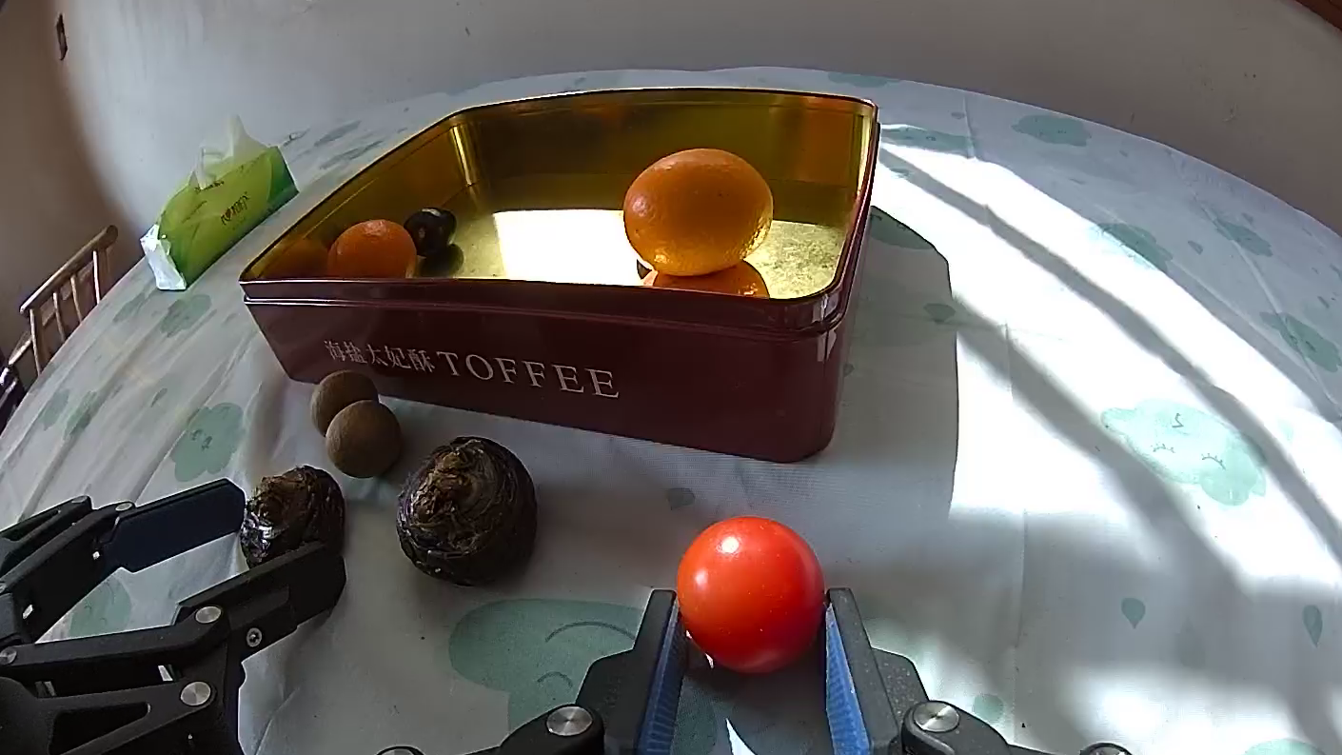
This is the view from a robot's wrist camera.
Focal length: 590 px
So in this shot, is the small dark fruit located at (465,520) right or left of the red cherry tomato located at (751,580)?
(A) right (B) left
B
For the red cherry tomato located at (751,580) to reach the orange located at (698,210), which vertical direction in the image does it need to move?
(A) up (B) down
A
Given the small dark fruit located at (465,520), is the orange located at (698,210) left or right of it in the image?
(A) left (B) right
B
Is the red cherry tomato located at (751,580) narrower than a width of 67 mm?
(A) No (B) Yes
B
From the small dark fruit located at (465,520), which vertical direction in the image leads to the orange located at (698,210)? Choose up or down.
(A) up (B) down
A
